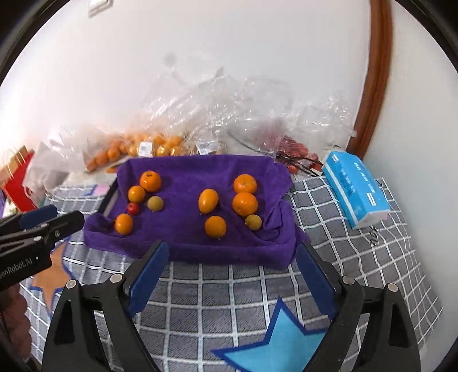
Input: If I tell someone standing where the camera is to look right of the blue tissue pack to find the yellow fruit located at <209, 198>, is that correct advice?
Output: No.
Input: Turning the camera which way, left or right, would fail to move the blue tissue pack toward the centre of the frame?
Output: Left.
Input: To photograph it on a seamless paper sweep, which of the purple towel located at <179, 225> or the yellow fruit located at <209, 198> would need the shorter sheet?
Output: The yellow fruit.
